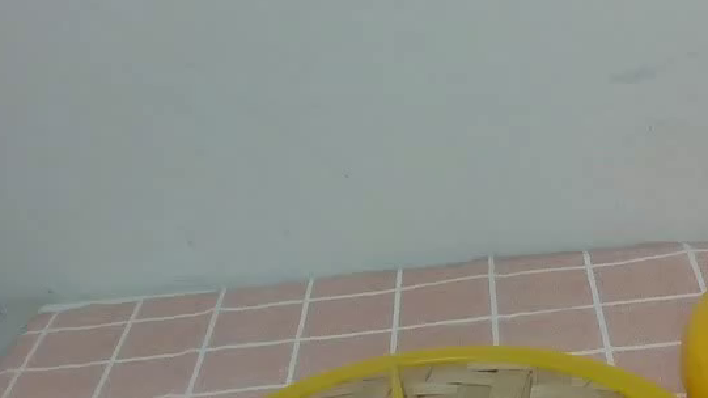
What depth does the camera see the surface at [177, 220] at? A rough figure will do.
61 cm
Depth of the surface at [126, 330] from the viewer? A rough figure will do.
59 cm
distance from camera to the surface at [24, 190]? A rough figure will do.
61 cm
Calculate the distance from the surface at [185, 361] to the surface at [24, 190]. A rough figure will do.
13 cm
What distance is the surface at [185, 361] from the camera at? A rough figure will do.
55 cm
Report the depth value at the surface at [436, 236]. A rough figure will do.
60 cm
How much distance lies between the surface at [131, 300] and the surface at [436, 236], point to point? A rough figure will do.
16 cm
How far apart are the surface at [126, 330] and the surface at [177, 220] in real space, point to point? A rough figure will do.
6 cm
